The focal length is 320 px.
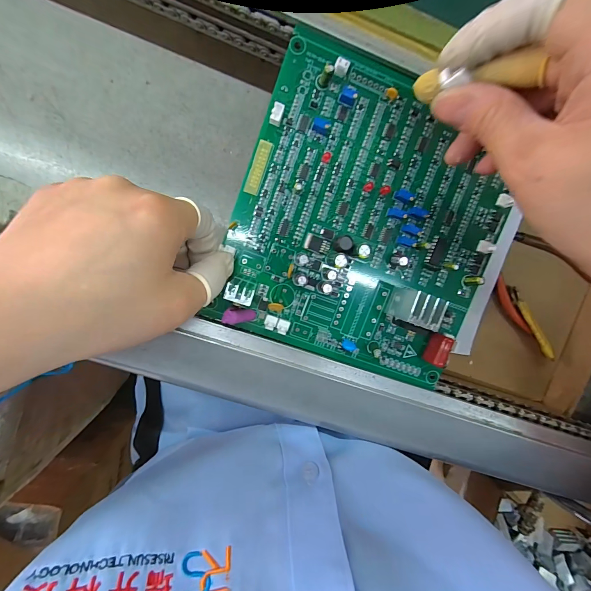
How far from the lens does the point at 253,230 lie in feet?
0.69

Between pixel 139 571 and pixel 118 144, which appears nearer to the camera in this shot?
pixel 139 571

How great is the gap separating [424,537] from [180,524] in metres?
0.13

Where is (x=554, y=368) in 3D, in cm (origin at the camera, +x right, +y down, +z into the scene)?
(28.5, 8.1, 35.1)

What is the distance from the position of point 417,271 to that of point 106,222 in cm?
18.6

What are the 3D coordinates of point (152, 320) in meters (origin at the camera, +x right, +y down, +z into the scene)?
(-0.063, 0.011, 0.141)

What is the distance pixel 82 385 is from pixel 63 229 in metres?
0.65

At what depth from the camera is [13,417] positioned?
0.47 m

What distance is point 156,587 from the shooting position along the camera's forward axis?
0.461 ft

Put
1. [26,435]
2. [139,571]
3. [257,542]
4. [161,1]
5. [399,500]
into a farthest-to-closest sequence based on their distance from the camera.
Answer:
1. [26,435]
2. [161,1]
3. [399,500]
4. [257,542]
5. [139,571]

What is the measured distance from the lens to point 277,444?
208 millimetres

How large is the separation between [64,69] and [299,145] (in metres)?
0.24

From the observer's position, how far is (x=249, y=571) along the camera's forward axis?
15.4cm

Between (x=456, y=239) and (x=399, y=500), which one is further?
(x=456, y=239)

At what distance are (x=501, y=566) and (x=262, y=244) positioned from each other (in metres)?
0.22

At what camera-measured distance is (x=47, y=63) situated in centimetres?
27.8

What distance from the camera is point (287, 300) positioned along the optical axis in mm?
218

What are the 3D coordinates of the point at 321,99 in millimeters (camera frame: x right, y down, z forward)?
(16, -123, 201)

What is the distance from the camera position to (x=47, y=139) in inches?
11.16

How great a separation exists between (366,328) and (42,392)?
0.56 m

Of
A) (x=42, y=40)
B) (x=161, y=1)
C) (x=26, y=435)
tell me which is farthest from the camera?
(x=26, y=435)

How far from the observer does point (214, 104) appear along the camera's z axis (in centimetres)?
29.0
